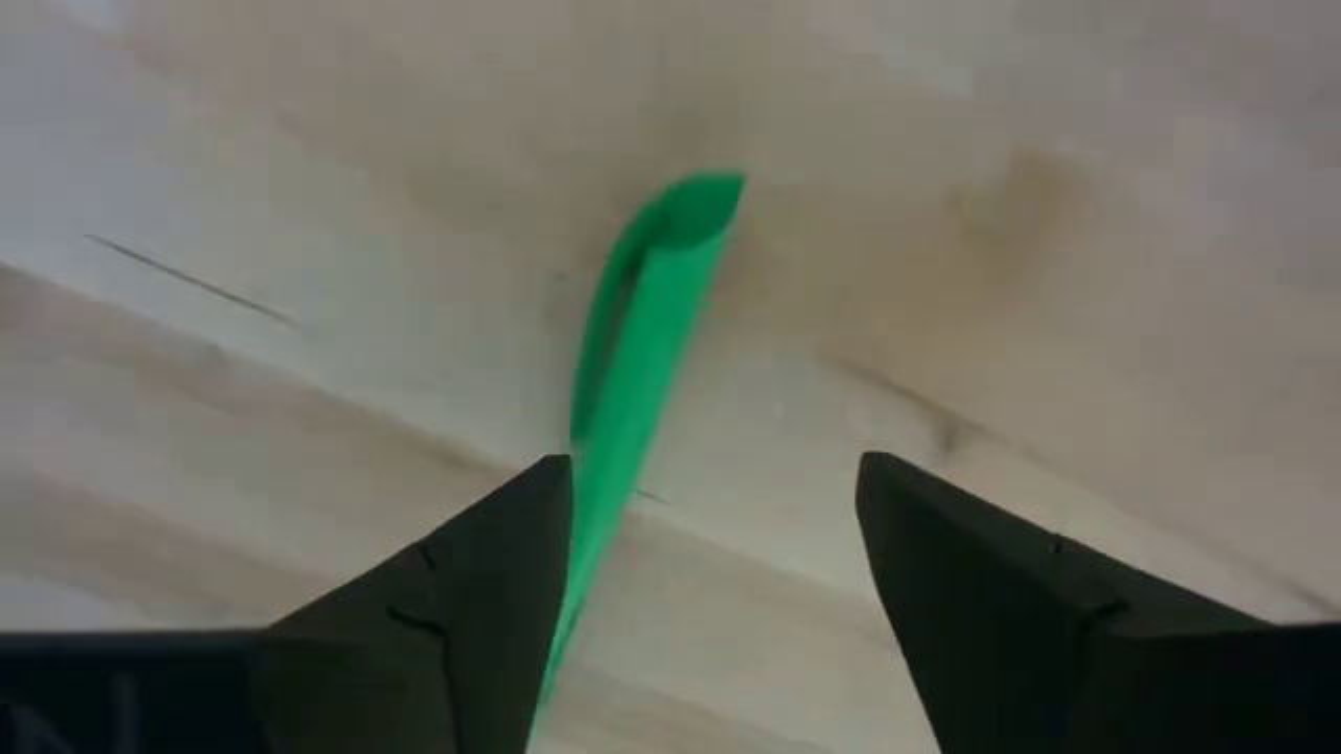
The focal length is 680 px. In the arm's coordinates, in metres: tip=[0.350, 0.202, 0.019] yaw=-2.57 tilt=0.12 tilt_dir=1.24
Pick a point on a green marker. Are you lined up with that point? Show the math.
Green marker: pixel (631, 357)
Going straight down, the gripper lands at: (738, 391)
Error right in the image ≈ -0.020 m
Error up in the image ≈ 0.011 m
Image right, in the arm's axes = (cos(yaw), sin(yaw)) = (cos(-2.57), sin(-2.57)) = (-0.841, -0.541)
Image up, in the arm's axes = (-sin(yaw), cos(yaw)) = (0.541, -0.841)
Move = error right * image right + error up * image up = -0.020 * (-0.841, -0.541) + 0.011 * (0.541, -0.841) = (0.023, 0.002) m
Target = tip + move = (0.350, 0.202) + (0.023, 0.002) = (0.373, 0.204) m
Length of the move = sqrt(0.023^2 + 0.002^2) = 0.023 m
Lined up (within 0.02 m)? 0.023 >= 0.02, so no
